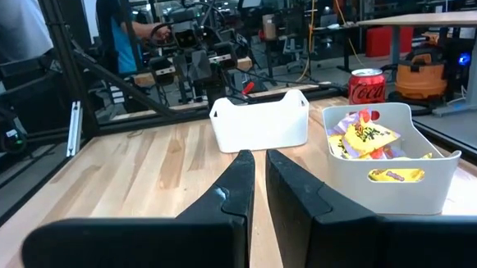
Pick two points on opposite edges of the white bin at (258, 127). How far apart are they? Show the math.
True size: about 18.1 cm
Edge pixels: (212, 127), (308, 116)
Size in the image = sqrt((308 - 212)^2 + (127 - 116)^2) = 97 px
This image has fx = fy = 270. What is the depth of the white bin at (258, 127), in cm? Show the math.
Distance = focal length * true size / size in the image = 270 * 18.1 / 97 = 50.4 cm
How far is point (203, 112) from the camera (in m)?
0.76
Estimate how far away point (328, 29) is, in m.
3.57
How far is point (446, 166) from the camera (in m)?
0.28
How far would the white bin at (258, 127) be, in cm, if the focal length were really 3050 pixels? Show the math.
Distance = focal length * true size / size in the image = 3050 * 18.1 / 97 = 569.1 cm
